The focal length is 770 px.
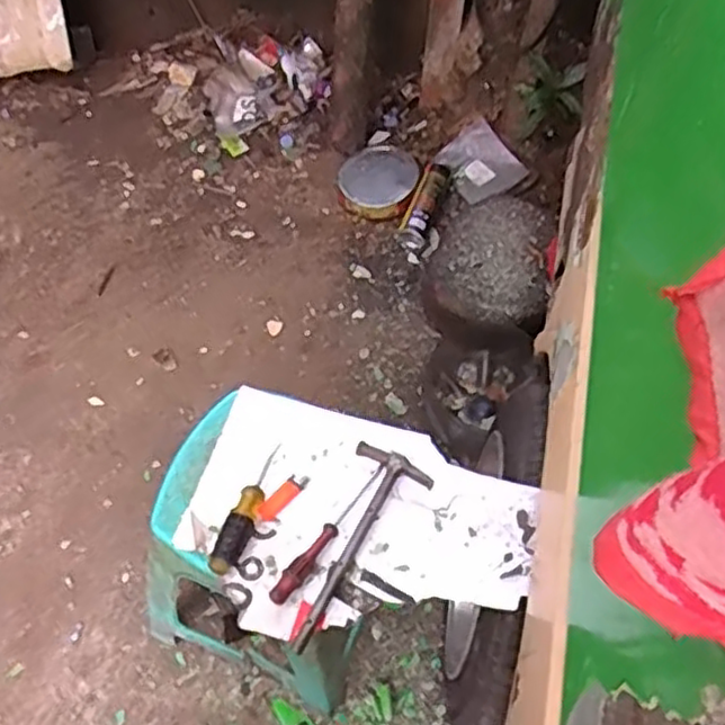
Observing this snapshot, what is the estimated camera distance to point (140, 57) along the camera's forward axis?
77.25 inches

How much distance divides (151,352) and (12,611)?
1.774ft

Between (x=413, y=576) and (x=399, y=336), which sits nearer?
(x=413, y=576)

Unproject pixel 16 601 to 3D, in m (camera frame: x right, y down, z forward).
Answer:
(-0.586, 0.405, 1.299)

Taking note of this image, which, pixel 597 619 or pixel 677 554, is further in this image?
pixel 597 619

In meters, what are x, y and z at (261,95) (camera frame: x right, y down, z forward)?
(-0.246, -0.654, 1.877)

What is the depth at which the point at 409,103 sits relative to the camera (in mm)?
1925

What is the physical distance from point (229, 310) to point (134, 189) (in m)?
0.423

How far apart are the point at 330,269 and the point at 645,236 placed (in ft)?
2.253

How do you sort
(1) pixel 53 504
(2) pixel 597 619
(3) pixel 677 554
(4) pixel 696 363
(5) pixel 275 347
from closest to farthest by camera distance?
(3) pixel 677 554 < (4) pixel 696 363 < (2) pixel 597 619 < (1) pixel 53 504 < (5) pixel 275 347

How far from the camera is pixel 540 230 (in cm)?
155.2

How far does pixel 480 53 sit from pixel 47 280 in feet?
3.484

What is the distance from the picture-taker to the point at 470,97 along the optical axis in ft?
5.770

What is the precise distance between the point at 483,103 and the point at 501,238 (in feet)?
1.366

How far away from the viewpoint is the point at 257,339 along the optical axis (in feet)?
5.193

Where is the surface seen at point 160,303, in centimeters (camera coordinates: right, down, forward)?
(-42.7, -12.5, 162.2)

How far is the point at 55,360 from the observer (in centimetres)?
155.1

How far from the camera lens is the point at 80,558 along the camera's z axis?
134.5 centimetres

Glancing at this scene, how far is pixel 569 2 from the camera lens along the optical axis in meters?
1.549

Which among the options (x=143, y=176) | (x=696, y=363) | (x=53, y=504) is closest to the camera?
(x=696, y=363)

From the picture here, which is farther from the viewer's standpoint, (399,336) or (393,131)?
(393,131)

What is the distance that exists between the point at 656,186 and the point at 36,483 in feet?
3.911

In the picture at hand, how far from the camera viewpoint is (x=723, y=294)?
465 millimetres
